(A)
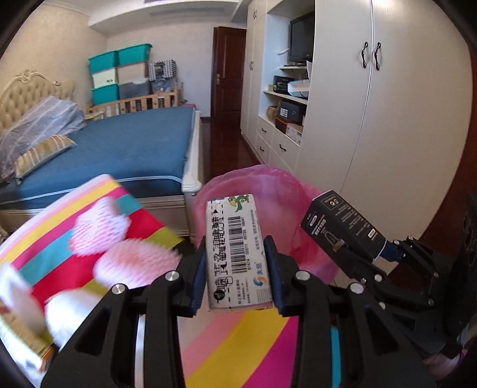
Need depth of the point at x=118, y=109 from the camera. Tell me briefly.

Roughly 95.7 inches from the viewpoint.

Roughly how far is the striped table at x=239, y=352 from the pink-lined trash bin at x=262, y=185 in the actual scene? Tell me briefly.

It's about 11.7 inches.

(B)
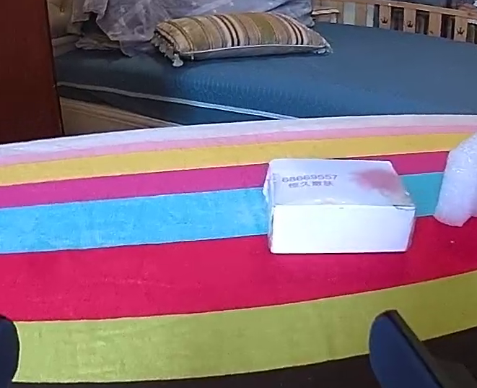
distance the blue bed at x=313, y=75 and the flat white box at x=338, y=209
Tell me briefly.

The distance is about 40.0 inches.

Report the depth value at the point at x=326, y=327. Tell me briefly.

Approximately 8.6 inches.

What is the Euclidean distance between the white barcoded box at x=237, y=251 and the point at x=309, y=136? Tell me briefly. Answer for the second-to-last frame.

Close to 42.1 inches.

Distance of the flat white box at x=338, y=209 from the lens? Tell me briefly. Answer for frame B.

The depth is 10.1 inches.

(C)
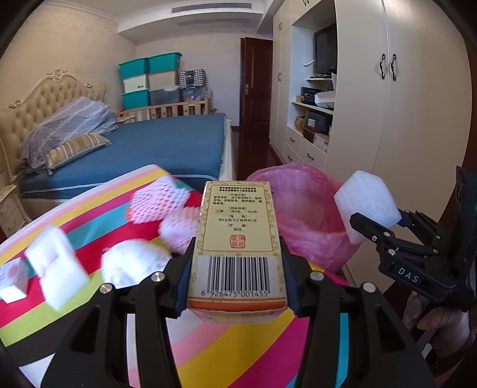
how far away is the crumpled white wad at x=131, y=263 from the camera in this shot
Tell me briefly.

Around 6.0 inches.

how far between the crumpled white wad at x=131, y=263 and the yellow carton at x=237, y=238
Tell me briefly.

Looks like 4.8 inches.

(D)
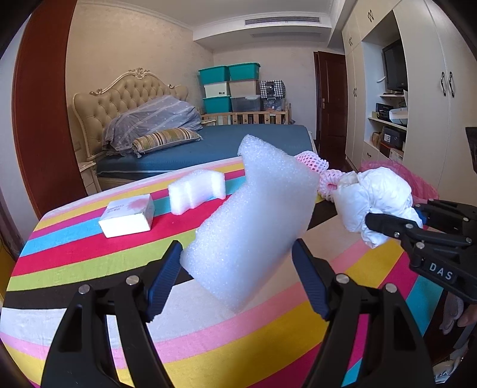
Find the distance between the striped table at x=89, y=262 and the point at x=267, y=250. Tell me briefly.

approx 10.5 inches

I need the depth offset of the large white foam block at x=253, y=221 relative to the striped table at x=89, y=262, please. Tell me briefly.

Approximately -3.6 inches.

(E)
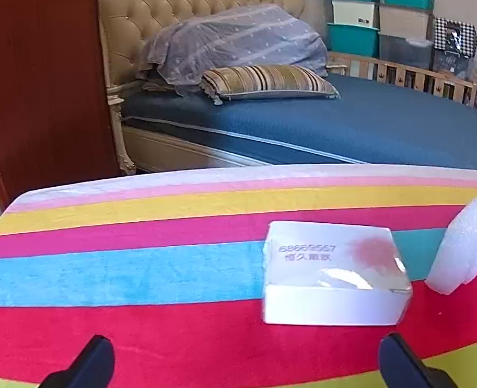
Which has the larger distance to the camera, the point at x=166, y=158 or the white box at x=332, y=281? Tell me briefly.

That would be the point at x=166, y=158.

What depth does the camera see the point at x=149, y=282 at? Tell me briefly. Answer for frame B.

Somewhere near 9.9 inches.

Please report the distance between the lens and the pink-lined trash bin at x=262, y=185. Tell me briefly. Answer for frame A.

14.5 inches, roughly.

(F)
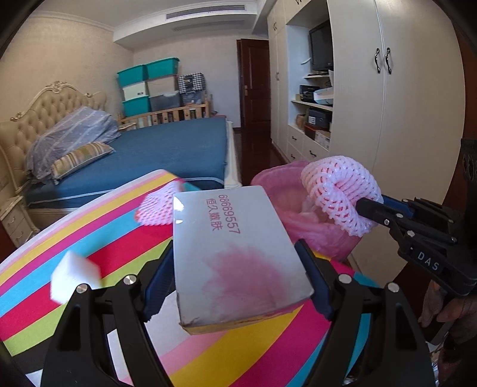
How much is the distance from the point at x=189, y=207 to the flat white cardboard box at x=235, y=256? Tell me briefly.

They're about 1.8 inches apart.

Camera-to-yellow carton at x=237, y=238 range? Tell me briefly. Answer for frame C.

About 4.1 inches from the camera.

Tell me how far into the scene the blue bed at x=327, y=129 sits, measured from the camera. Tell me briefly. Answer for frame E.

It's roughly 39.5 inches from the lens.

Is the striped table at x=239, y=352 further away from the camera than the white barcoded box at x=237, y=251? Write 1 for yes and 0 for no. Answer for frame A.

1

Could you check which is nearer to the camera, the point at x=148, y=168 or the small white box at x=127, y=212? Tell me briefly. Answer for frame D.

Going with the small white box at x=127, y=212.

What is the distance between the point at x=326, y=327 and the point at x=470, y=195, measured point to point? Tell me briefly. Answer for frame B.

Close to 6.1 inches.

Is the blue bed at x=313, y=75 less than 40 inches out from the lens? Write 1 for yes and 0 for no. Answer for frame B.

0

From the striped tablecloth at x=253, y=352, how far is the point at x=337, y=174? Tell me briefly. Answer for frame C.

43.2 inches

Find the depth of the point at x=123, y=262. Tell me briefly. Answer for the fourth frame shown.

I'd say 8.0 inches.

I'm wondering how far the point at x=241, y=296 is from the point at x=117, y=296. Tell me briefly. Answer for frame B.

They're about 2.7 inches apart.

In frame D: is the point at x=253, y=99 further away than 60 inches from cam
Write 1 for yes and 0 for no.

1

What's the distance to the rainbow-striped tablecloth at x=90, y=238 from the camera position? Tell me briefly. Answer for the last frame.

Roughly 10.3 inches from the viewpoint.

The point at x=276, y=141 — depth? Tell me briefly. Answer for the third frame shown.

I'd say 98.3 inches.

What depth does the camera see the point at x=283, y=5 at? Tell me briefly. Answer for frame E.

Estimated at 99.4 inches.

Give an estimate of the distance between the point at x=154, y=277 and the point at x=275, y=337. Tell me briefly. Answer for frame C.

5.8 inches or so.

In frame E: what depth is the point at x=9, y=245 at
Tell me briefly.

Approximately 10.9 inches.

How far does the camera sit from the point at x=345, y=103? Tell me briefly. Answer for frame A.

Roughly 25.5 inches.

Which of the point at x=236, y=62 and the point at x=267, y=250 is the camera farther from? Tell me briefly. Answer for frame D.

The farther one is the point at x=236, y=62.

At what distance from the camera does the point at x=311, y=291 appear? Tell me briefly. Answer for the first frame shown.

That's 2.6 inches.

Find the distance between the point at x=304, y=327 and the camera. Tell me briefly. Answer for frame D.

5.0 inches.

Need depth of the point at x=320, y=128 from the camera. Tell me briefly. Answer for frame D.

Roughly 135.9 inches from the viewpoint.

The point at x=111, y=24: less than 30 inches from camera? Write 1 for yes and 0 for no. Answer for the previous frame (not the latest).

0

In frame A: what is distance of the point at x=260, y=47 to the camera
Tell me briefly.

Its depth is about 61.0 inches.

